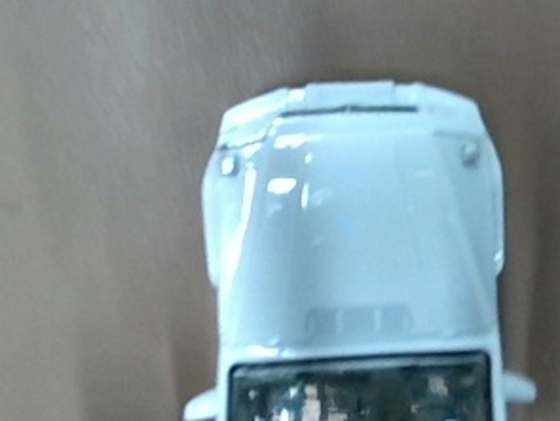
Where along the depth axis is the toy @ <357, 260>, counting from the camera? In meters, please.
0.125
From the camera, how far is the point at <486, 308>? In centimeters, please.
12.2
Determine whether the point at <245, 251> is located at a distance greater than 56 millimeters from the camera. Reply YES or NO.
YES.
